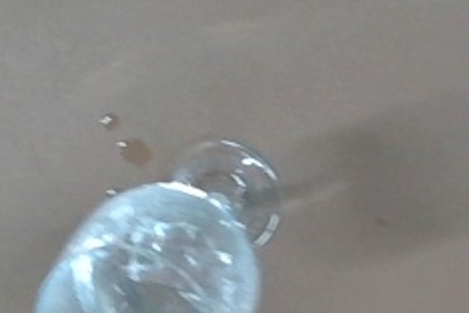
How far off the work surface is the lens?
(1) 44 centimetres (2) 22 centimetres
1
